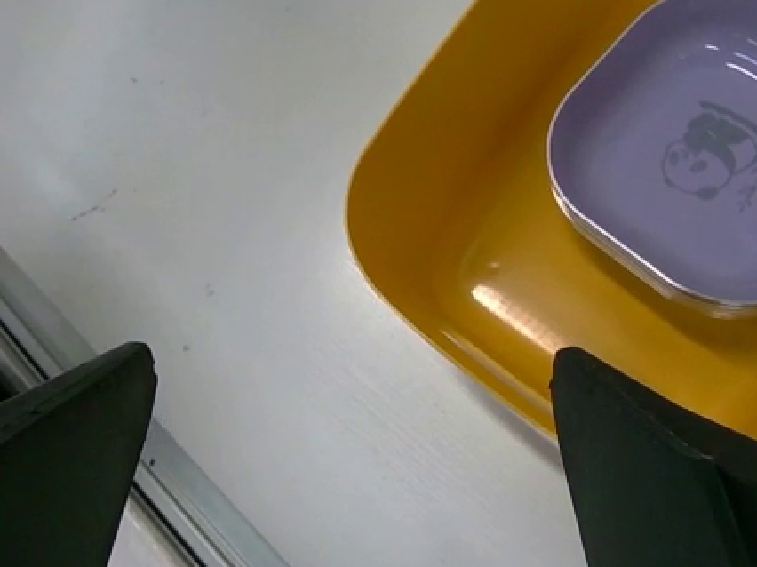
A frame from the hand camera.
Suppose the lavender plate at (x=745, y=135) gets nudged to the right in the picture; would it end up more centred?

no

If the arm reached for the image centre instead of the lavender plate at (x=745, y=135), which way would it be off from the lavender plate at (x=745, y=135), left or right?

left

